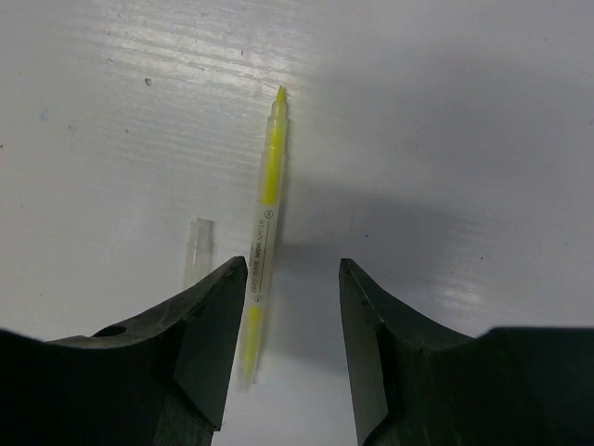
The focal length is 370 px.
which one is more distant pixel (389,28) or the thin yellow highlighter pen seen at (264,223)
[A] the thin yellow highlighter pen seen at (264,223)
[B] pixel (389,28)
A
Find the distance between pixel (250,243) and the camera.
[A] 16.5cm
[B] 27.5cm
A
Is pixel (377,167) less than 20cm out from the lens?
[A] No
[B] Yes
B
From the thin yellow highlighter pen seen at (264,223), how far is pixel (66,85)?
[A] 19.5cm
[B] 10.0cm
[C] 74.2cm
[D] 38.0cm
B
